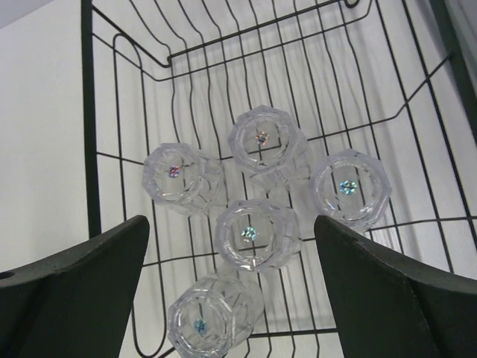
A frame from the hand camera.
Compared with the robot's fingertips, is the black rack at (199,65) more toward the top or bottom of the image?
top
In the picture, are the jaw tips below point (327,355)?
no
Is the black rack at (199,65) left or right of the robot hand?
left
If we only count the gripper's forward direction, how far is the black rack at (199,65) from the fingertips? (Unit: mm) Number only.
324
